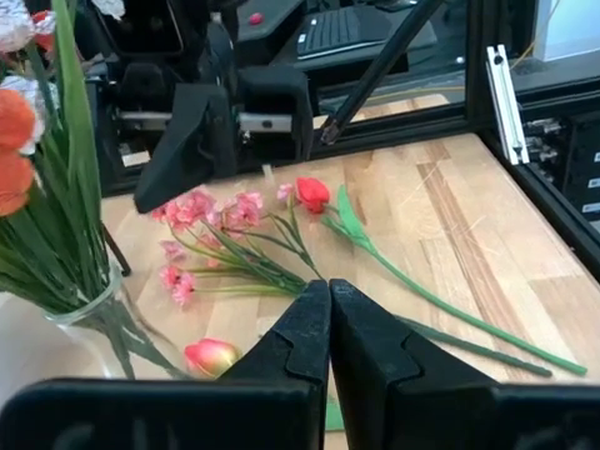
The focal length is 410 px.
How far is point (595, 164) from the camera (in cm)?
56.3
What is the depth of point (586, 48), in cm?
249.5
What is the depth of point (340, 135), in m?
0.597
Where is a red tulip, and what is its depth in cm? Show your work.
Position in the image: (313, 191)
Edge pixels: (313, 178), (313, 213)
Span in pixels = 213 − 178 = 35 px
Actual span ≈ 4.3 cm
Distance = focal length × actual span / span in pixels = 410 × 4.3 / 35 = 50.4 cm
